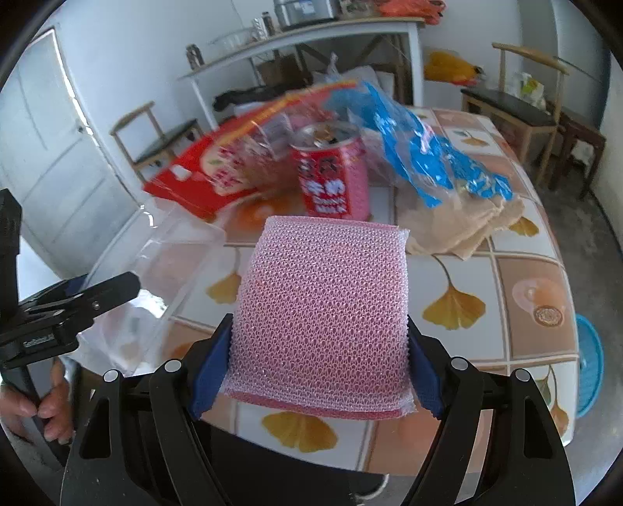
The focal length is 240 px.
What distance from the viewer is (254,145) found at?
204 millimetres

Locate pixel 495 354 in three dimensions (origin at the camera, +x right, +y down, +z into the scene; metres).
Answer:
(0.121, 0.067, 0.120)

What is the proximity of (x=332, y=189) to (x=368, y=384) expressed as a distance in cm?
15.8

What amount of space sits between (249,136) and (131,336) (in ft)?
0.797

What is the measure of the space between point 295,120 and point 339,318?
184 millimetres

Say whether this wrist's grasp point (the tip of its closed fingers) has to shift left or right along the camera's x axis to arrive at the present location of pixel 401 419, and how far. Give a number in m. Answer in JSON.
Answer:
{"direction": "right", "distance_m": 0.049}

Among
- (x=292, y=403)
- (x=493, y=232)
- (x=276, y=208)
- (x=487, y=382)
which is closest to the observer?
(x=487, y=382)

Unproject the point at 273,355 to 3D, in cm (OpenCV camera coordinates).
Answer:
(-1.8, 4.2, 9.4)

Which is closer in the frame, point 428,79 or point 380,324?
point 380,324

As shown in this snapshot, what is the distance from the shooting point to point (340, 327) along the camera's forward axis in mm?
97

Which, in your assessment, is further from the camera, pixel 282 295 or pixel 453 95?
pixel 453 95

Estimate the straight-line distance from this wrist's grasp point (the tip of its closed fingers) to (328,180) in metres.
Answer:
0.120

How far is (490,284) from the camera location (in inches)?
6.04

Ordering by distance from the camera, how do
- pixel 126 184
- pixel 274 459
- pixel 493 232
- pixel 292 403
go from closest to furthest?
pixel 292 403 → pixel 274 459 → pixel 493 232 → pixel 126 184

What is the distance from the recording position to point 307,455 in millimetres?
111

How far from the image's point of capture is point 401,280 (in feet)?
0.345

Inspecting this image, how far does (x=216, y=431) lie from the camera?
0.129 m

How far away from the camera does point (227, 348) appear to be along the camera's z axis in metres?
0.095

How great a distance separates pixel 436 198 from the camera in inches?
6.23

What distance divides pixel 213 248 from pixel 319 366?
0.667ft

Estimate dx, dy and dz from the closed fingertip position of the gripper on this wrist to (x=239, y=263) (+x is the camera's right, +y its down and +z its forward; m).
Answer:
(-0.077, -0.030, 0.097)

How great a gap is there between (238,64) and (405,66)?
4.144 ft

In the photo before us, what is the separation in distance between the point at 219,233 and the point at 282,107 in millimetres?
158

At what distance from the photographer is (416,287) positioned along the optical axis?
16.9 centimetres

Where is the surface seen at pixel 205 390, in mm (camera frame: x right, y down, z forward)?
(-39, 47, 68)

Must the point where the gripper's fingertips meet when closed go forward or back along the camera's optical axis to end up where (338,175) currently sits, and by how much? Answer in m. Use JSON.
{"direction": "forward", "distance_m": 0.062}
